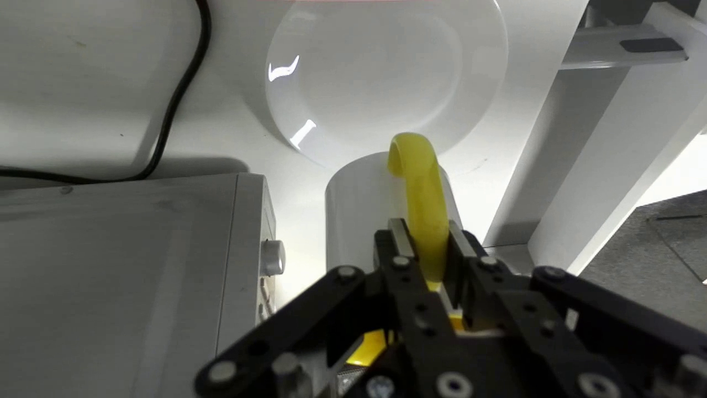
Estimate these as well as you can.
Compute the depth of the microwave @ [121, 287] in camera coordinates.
Estimated at 0.285 metres.
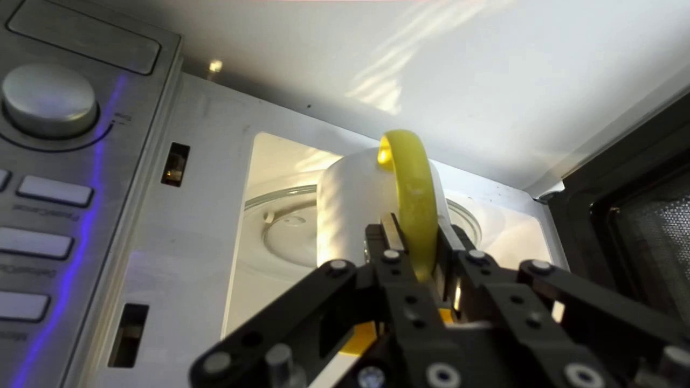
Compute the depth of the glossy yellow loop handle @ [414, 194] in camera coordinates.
Estimated at 0.158 metres.
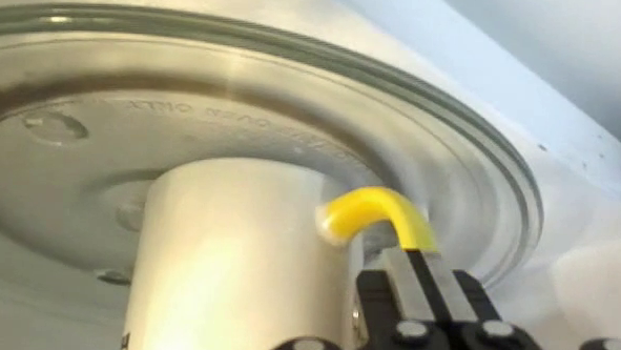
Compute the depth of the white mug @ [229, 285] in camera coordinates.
Estimated at 0.229 metres.
